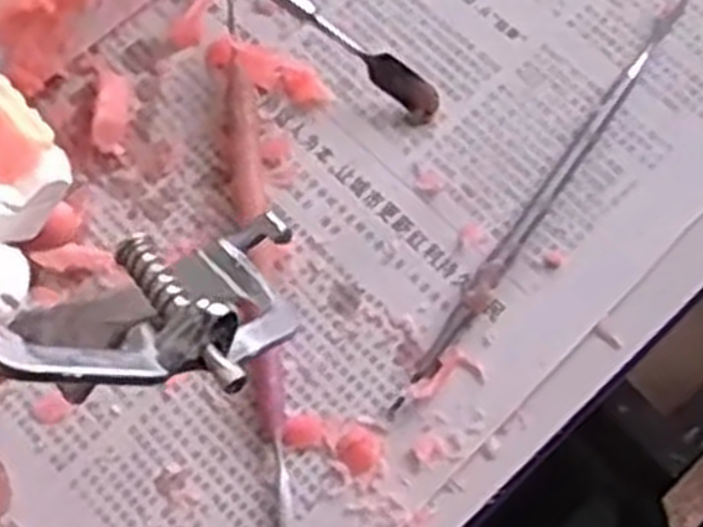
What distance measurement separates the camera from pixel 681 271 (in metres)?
0.34

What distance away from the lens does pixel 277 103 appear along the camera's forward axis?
364mm

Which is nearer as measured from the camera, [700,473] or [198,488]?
[198,488]

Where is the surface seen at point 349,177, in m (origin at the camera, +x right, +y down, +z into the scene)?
(-0.001, -0.027, 0.355)

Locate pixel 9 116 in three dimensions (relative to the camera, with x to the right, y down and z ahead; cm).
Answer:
(-8.0, -3.5, 26.6)

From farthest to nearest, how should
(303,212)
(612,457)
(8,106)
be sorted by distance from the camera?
(612,457)
(303,212)
(8,106)

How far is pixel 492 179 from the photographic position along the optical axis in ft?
1.16

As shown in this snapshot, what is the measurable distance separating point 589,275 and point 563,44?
8.1 centimetres

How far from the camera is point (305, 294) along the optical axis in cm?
34.2

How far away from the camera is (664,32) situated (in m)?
0.37

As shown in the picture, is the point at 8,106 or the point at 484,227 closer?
the point at 8,106

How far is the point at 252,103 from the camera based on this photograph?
1.175 feet

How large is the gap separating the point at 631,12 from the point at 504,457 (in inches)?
6.12

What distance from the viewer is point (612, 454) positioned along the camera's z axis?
49.8 centimetres

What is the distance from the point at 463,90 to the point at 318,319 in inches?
3.54

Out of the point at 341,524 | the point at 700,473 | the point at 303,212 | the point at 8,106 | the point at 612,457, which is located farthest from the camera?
the point at 612,457

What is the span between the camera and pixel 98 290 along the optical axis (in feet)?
1.13

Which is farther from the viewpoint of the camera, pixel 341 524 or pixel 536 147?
pixel 536 147

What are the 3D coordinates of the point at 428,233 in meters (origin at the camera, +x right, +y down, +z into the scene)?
(0.024, -0.009, 0.347)

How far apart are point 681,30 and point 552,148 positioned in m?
0.06

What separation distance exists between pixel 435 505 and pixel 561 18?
164mm

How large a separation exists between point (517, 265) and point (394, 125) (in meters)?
0.06

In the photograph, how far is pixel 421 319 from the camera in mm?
337
